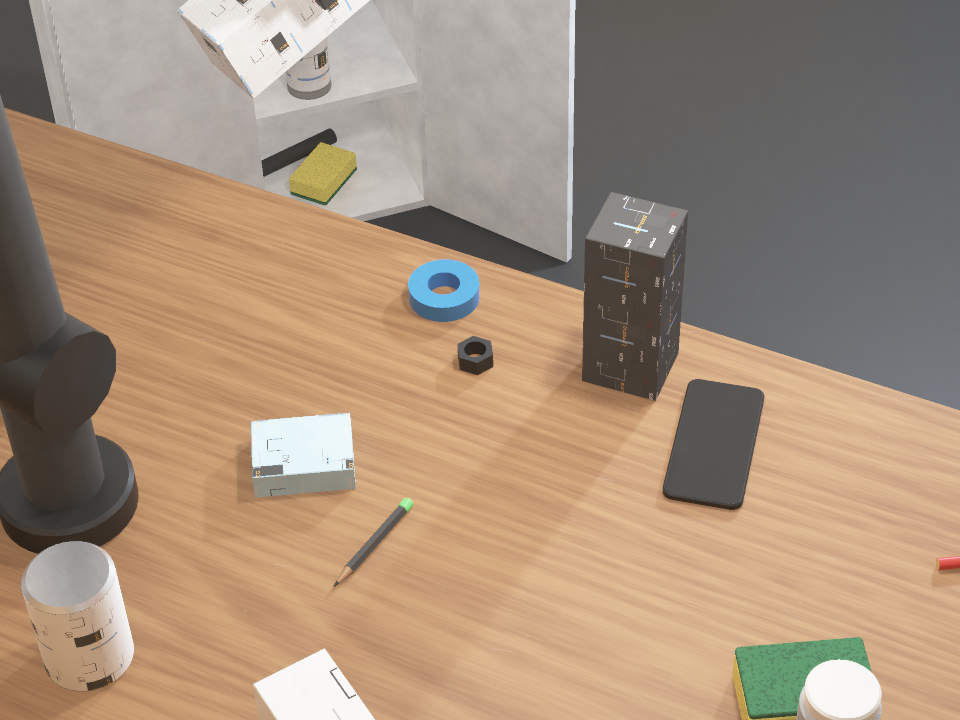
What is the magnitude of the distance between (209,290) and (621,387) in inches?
16.80

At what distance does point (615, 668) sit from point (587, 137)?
5.519 ft

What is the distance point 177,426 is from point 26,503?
17.0 cm

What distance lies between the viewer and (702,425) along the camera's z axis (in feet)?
5.902

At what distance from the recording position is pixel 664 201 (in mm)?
3069

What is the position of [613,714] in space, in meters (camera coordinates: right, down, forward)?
(0.107, 0.285, 1.588)

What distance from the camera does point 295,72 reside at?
9.347 feet

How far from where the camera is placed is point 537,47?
2.725 metres

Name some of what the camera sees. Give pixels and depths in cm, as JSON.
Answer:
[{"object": "phone", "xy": [714, 444], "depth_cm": 178.2}]

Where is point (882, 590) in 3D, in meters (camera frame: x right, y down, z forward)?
(0.341, 0.195, 1.671)

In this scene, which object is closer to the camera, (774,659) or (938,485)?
(774,659)

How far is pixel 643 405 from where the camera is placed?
183.0cm

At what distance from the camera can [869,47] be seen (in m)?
3.340

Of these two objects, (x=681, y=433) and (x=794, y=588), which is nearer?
(x=794, y=588)

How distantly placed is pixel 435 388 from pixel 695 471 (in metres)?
0.261

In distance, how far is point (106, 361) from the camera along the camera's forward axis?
162.6 cm

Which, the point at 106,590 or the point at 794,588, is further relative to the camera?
the point at 794,588

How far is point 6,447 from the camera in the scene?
5.938ft
